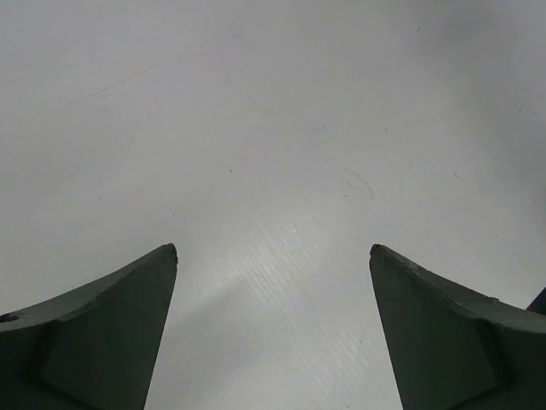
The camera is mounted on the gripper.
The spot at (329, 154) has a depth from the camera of 14.9 in.
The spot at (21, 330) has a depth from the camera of 2.4 in.
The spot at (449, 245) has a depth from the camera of 15.2 in.
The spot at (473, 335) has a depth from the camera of 2.8 in.
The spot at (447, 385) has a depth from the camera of 3.2 in.
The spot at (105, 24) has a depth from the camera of 13.9 in.
